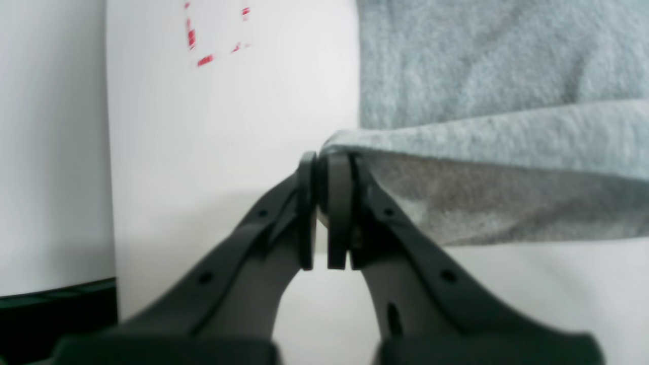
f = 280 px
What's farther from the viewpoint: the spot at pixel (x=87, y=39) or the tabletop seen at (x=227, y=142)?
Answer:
spot at pixel (x=87, y=39)
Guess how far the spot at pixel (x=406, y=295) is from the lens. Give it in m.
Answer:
0.070
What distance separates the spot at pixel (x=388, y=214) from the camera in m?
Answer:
0.087
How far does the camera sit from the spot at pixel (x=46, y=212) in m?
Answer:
0.432
